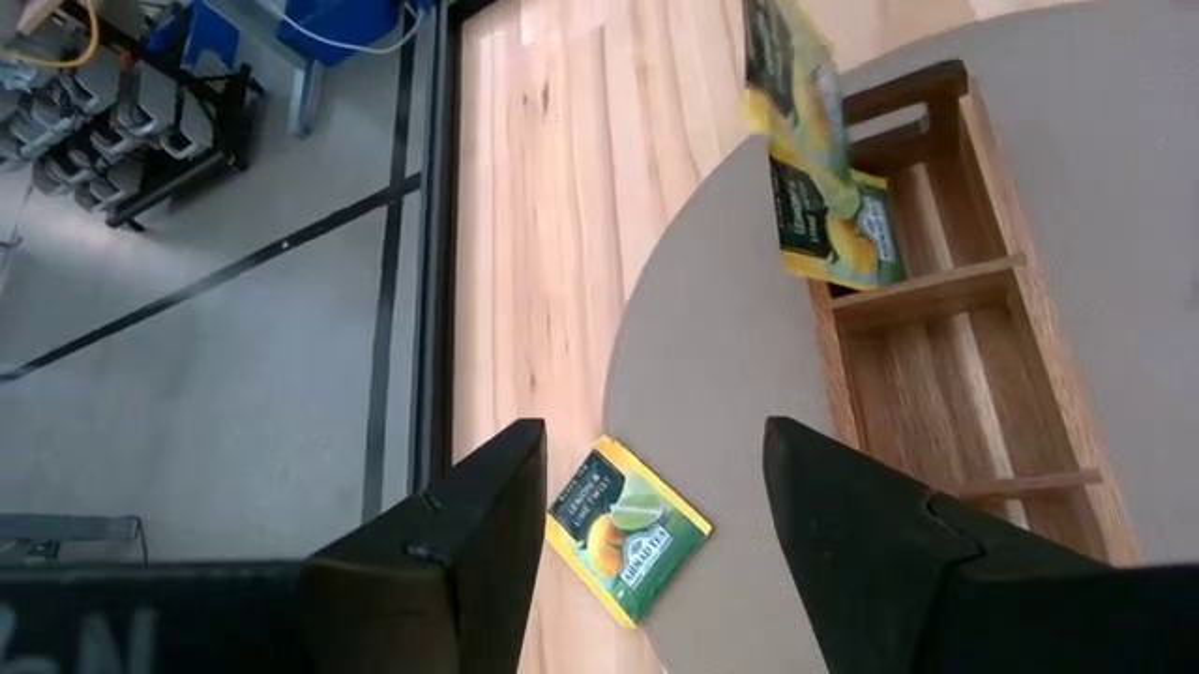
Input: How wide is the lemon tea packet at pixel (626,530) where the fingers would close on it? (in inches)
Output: approximately 2.9 inches
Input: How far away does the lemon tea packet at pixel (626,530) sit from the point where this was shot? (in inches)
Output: approximately 11.9 inches
